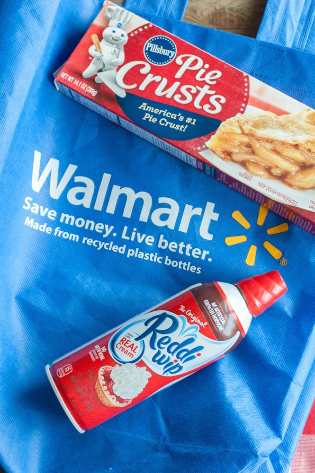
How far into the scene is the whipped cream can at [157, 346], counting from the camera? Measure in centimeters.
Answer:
56.7 cm
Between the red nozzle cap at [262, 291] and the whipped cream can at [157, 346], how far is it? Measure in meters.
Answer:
0.100 m
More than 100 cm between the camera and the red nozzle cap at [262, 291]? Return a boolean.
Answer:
False
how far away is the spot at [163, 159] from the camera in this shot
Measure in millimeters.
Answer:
627 mm
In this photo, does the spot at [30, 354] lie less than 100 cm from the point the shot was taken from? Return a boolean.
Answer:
True
